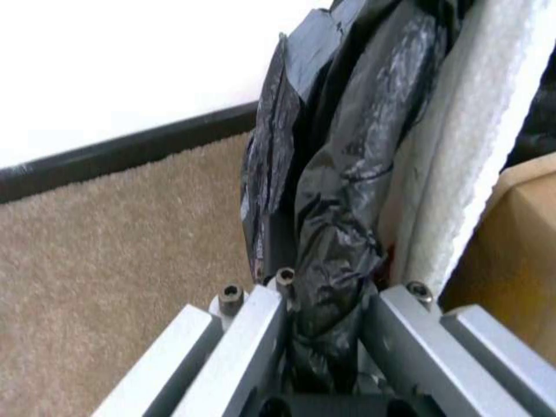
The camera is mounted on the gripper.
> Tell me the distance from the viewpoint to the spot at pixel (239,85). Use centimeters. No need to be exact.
38 cm
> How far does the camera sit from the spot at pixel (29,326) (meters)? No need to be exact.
0.35 m
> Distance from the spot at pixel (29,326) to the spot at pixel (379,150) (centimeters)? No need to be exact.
45 cm
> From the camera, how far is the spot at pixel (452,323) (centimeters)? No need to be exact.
8 cm
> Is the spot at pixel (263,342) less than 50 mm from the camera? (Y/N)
N
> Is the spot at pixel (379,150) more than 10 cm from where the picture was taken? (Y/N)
N
